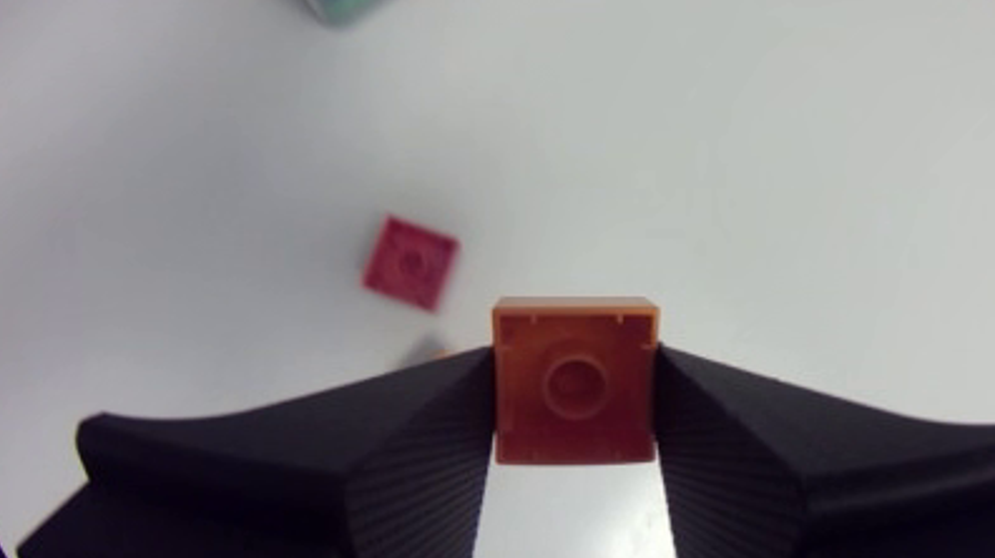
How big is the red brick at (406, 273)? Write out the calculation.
Actual size ≈ 3.0 cm
Endpoints: (397, 299), (422, 228)
Apparent size = √((422 − 397)² + (299 − 228)²) = 75 px
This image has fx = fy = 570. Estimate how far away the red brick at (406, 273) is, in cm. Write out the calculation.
Distance from the camera = focal length × actual size ÷ apparent size = 570 × 3.0 ÷ 75 = 22.8 cm
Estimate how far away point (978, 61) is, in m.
0.325
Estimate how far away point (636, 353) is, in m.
0.103
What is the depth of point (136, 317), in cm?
21.2
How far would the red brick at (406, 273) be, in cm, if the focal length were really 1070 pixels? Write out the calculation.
Distance from the camera = focal length × actual size ÷ apparent size = 1070 × 3.0 ÷ 75 = 42.8 cm
